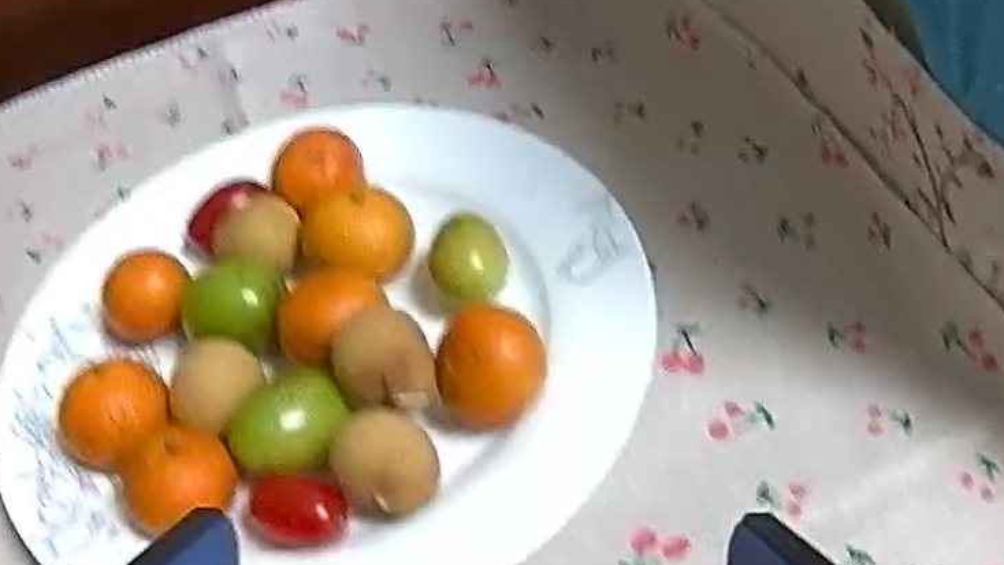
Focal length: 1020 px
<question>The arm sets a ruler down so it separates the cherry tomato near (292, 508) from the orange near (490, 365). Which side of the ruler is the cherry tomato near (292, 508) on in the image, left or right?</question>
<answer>left</answer>
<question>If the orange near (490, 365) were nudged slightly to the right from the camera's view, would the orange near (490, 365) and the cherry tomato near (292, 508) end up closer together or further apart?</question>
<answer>further apart</answer>
